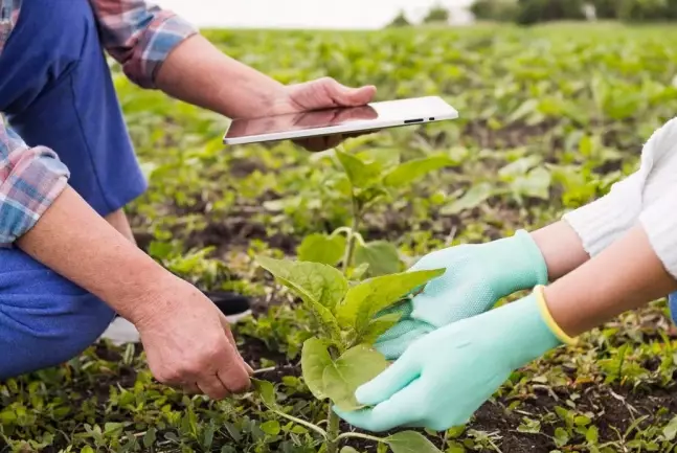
**Question:** More than 8 feet between the camera and the green leaf near x=379, y=296? Return a boolean.
**Answer:** False

**Question:** The white tablet near x=340, y=119 to the green leaf near x=379, y=296, how far in feet?
**Answer:** 1.1

**Question:** please estimate depth for the teal rubber glove near x=455, y=368
In feet, please.
**Answer:** 4.3

**Question:** From the camera, how far is the white tablet in feet?
**Answer:** 5.5

